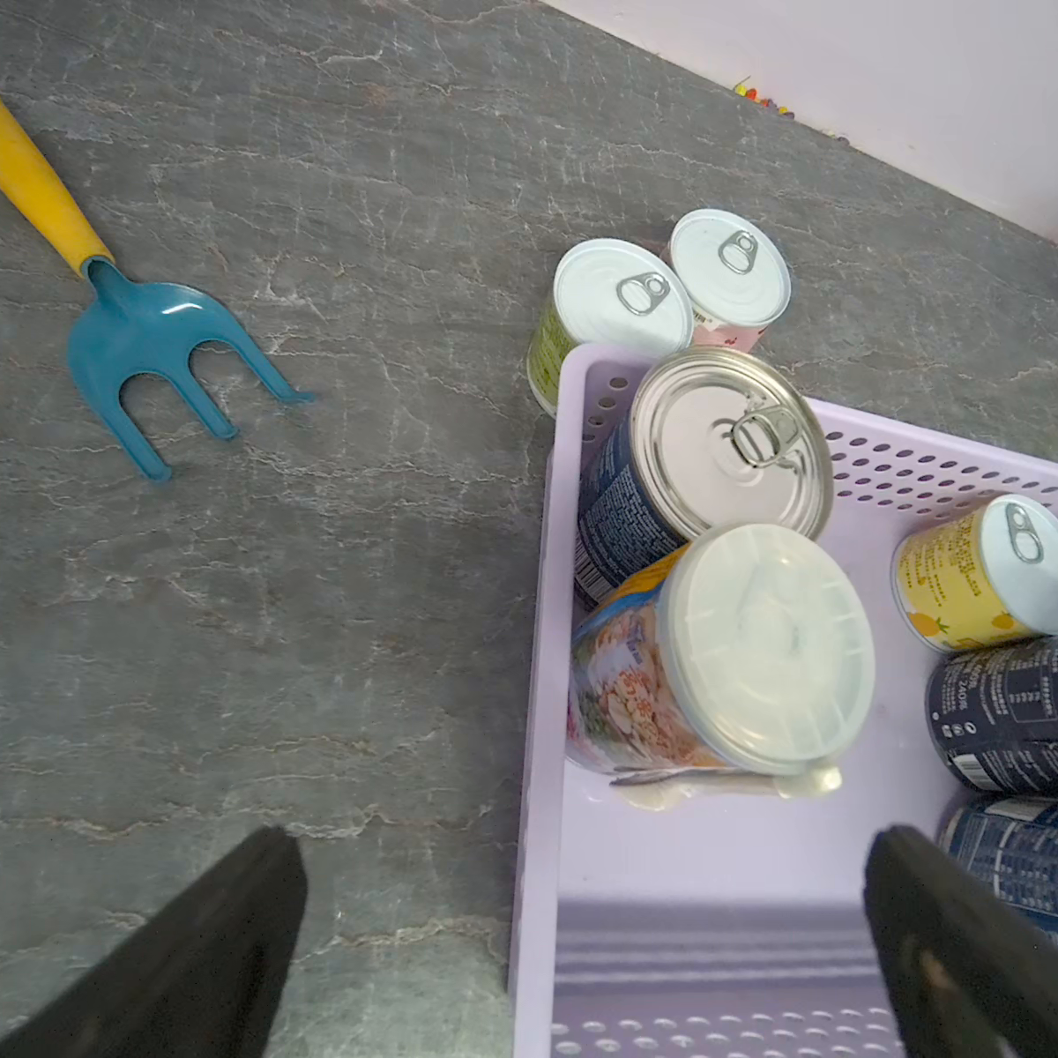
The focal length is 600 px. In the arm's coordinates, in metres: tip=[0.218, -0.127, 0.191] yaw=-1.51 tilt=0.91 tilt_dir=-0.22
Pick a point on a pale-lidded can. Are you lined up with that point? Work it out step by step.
Pale-lidded can: pixel (616, 299)
Going straight down, the gripper lands at: (435, 811)
Offset right in the picture ≈ 0.065 m
Offset up in the picture ≈ 0.220 m
Picture right, in the arm's axes = (cos(yaw), sin(yaw)) = (cos(-1.51), sin(-1.51)) = (0.061, -0.998)
Picture up, in the arm's axes = (-sin(yaw), cos(yaw)) = (0.998, 0.061)
Move = offset right × picture right + offset up × picture up = 0.065 × (0.061, -0.998) + 0.220 × (0.998, 0.061) = (0.224, -0.051) m
New position = tip + move = (0.218, -0.127) + (0.224, -0.051) = (0.442, -0.178) m
Length of the move = √(0.224² + (-0.051)²) = 0.230 m
Lined up (within 0.02 m)? 0.230 ≥ 0.02, so no
